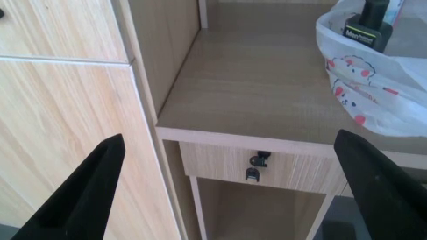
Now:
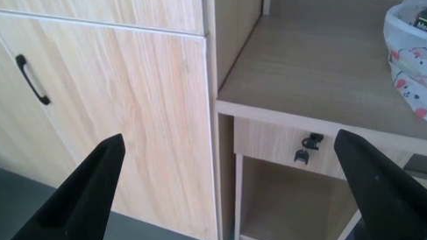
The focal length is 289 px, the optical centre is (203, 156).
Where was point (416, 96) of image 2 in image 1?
[353, 104]
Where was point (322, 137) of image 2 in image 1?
[269, 154]
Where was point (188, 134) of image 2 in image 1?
[135, 162]
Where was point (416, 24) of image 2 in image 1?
[344, 33]
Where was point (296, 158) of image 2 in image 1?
[247, 176]
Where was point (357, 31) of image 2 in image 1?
[294, 38]
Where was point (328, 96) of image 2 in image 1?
[270, 111]
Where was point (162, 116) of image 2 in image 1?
hidden
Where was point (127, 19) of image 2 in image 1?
[44, 51]
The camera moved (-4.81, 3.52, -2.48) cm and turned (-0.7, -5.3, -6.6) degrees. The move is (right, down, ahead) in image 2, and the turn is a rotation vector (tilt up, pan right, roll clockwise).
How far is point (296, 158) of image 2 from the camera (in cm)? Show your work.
In image 1: (247, 176)
Lens distortion: small
With the camera's turn undone = (247, 176) rotated by (0.7, 5.3, 6.6) degrees = (272, 179)
Parallax in x = 272 - 296 = -24 px
Pixels from centre = 272 - 203 = 69 px
Depth = (focal length * move right - pixels from centre * move ahead) / parallax = (289 * (-4.81) - 69 * (-2.48)) / (-24) = (-1390.09 - (-171.12)) / (-24) = -1218.97 / (-24) = 50.8 cm
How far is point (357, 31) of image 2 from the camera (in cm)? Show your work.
In image 1: (294, 38)
Lens distortion: small
With the camera's turn undone = (294, 38) rotated by (0.7, 5.3, 6.6) degrees = (339, 43)
Parallax in x = 339 - 357 = -18 px
Pixels from centre = 339 - 203 = 136 px
Depth = (focal length * move right - pixels from centre * move ahead) / parallax = (289 * (-4.81) - 136 * (-2.48)) / (-18) = (-1390.09 - (-337.28)) / (-18) = -1052.81 / (-18) = 58.5 cm
